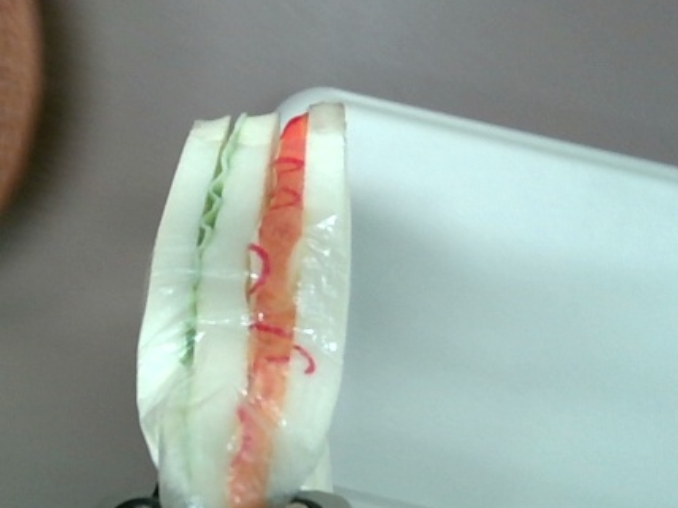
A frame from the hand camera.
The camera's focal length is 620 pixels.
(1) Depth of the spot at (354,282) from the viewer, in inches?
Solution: 14.6 in
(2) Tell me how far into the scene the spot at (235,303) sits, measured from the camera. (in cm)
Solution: 12.9 cm
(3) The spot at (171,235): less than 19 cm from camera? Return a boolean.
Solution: true
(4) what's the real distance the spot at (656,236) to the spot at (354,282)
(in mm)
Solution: 172 mm
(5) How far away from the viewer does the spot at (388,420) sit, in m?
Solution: 0.391 m
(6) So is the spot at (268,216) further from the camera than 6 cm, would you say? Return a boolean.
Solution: true
